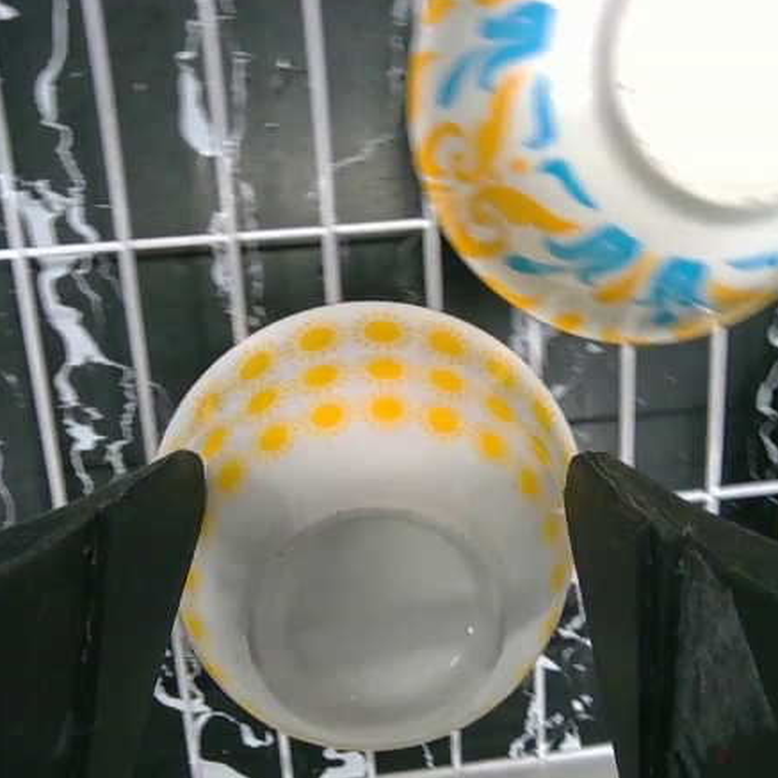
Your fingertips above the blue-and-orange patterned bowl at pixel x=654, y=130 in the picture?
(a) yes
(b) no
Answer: (b) no
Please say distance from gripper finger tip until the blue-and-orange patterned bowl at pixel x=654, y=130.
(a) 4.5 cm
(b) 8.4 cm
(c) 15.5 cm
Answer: (b) 8.4 cm
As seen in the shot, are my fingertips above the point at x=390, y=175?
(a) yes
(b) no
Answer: (b) no
